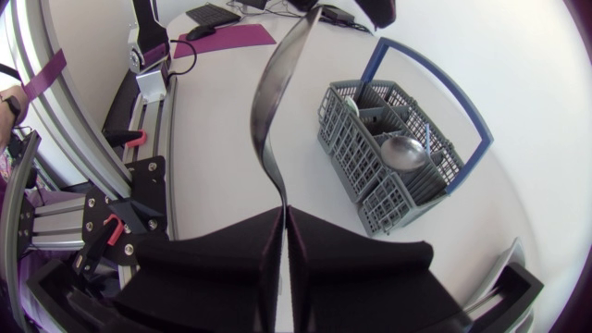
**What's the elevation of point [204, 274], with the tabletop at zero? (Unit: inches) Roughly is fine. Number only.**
9

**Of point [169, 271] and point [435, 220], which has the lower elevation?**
point [435, 220]

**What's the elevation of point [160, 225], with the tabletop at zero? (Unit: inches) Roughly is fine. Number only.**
2

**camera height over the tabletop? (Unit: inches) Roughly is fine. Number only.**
11

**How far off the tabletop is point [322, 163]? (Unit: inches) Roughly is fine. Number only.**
0

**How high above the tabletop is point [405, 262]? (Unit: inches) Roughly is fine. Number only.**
9

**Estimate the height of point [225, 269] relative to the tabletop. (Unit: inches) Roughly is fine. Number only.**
9

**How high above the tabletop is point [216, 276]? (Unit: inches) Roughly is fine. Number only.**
9

